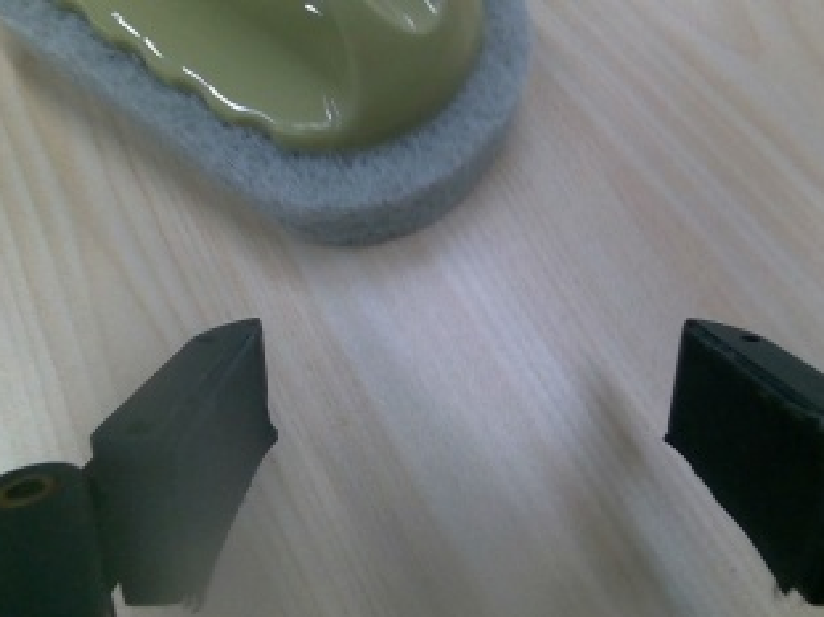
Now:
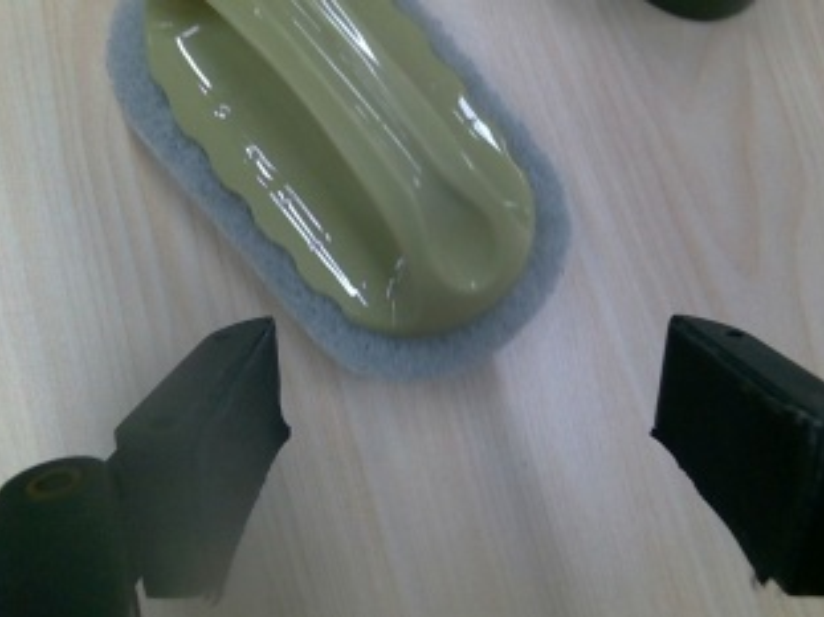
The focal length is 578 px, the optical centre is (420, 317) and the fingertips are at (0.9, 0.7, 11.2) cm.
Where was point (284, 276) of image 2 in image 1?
[194, 119]
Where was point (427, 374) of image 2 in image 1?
[395, 185]
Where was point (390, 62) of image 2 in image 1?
out of view
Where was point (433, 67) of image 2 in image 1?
out of view
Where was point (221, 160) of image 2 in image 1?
[101, 14]
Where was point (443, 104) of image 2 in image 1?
out of view
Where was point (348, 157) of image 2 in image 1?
out of view
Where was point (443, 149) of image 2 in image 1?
out of view
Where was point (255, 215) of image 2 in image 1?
[146, 57]
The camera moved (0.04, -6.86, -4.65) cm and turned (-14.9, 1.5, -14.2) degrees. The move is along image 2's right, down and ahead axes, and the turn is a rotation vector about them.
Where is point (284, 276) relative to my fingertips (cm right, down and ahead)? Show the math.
Match in image 1: (194, 119)
Lens distortion: small
Corrected for the turn = (194, 119) rotated by (14.9, -1.5, 14.2) degrees = (226, -136)
Shift in y = -136 - 276 = -412 px
Pixels from centre = -136 - 317 = -453 px
Depth = (focal length * move down - pixels from centre * move ahead) / shift = (578 * (-6.86) - (-453) * (-4.65)) / (-412) = (-3965.08 - 2106.45) / (-412) = -6071.53 / (-412) = 14.7 cm
Right of the camera = (x - centre x) * depth / focal length = (284 - 420) * 14.7 / 578 = -3.5 cm
Down from the camera = (y - centre y) * depth / focal length = (276 - 317) * 14.7 / 578 = -1.0 cm
Offset = (right, down, depth) - fingertips = (-3.5, -1.0, 14.7) - (0.9, 0.7, 11.2) = (-4.4, -1.7, 3.5) cm
If I closed now, would that point be between the fingertips? no
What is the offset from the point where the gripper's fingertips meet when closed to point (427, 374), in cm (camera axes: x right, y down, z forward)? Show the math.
Match in image 1: (395, 185)
Lens distortion: small
Corrected for the turn = (395, 185) rotated by (14.9, -1.5, 14.2) degrees = (433, 10)
Shift in y = 10 - 374 = -364 px
Pixels from centre = 10 - 317 = -307 px
Depth = (focal length * move down - pixels from centre * move ahead) / shift = (578 * (-6.86) - (-307) * (-4.65)) / (-364) = (-3965.08 - 1427.55) / (-364) = -5392.63 / (-364) = 14.8 cm
Right of the camera = (x - centre x) * depth / focal length = (427 - 420) * 14.8 / 578 = 0.2 cm
Down from the camera = (y - centre y) * depth / focal length = (374 - 317) * 14.8 / 578 = 1.5 cm
Offset = (right, down, depth) - fingertips = (0.2, 1.5, 14.8) - (0.9, 0.7, 11.2) = (-0.7, 0.8, 3.6) cm
If I closed now, would that point be between the fingertips? no
